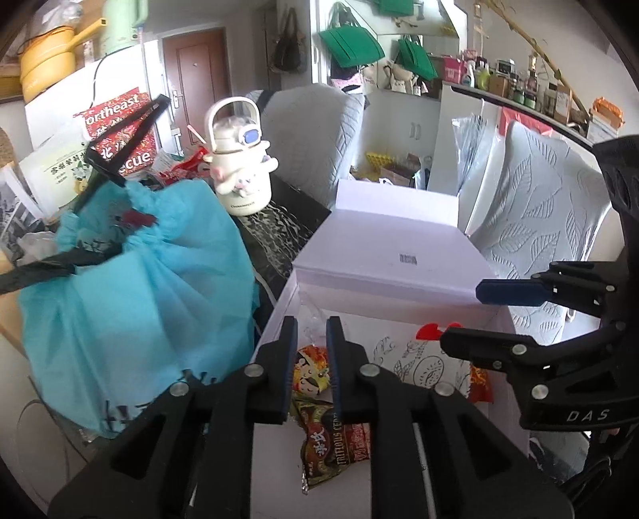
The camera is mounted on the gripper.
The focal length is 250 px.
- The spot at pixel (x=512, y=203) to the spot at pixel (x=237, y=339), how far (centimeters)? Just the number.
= 78.7
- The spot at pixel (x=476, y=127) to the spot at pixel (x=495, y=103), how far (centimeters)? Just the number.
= 20.5
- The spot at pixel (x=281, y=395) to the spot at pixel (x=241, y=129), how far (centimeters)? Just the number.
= 34.2
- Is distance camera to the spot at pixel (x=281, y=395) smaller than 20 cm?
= Yes
